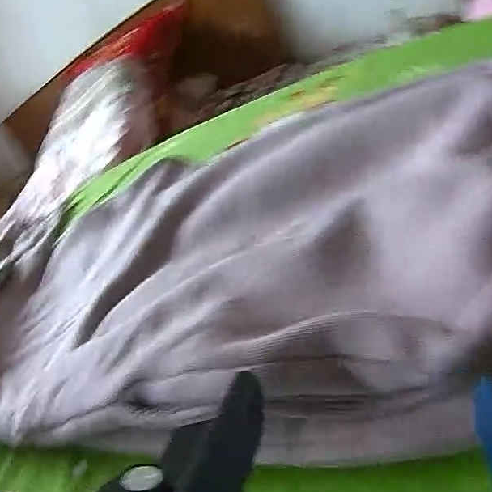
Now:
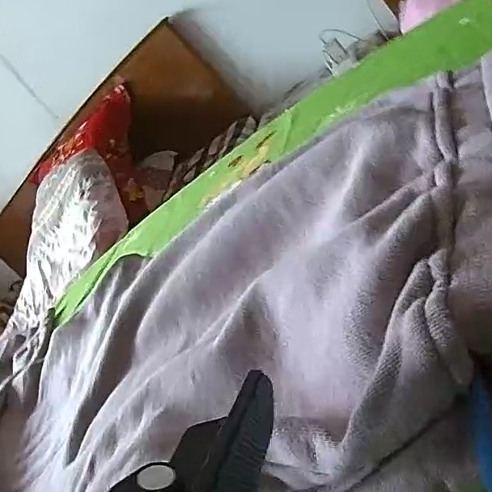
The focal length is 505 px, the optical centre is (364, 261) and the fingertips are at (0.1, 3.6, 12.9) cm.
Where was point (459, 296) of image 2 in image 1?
out of view
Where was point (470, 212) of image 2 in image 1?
out of view
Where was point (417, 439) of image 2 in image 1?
out of view
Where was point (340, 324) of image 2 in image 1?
[456, 239]
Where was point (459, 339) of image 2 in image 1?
out of view
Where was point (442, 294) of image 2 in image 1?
out of view
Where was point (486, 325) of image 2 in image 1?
out of view
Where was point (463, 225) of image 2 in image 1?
out of view
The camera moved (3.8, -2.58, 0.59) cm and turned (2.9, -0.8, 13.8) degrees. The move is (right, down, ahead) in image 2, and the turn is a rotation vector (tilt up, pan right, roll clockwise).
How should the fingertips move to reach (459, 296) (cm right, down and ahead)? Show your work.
Match in image 1: out of view, so can't triangulate
Depth by eye ≈ 12.1 cm
Right of the camera = (x - centre x) * depth / focal length = (459 - 364) * 12.1 / 505 = 2.3 cm
Down from the camera = (y - centre y) * depth / focal length = (296 - 261) * 12.1 / 505 = 0.8 cm
Offset = (right, down, depth) - fingertips = (2.3, 0.8, 12.1) - (0.1, 3.6, 12.9) = (2.2, -2.8, -0.8) cm
Between the fingers? no
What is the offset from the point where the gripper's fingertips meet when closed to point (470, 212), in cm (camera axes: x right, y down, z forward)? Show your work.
Match in image 1: out of view, so can't triangulate
Depth by eye ≈ 14.5 cm
Right of the camera = (x - centre x) * depth / focal length = (470 - 364) * 14.5 / 505 = 3.0 cm
Down from the camera = (y - centre y) * depth / focal length = (212 - 261) * 14.5 / 505 = -1.4 cm
Offset = (right, down, depth) - fingertips = (3.0, -1.4, 14.5) - (0.1, 3.6, 12.9) = (2.9, -5.0, 1.6) cm
Between the fingers? no
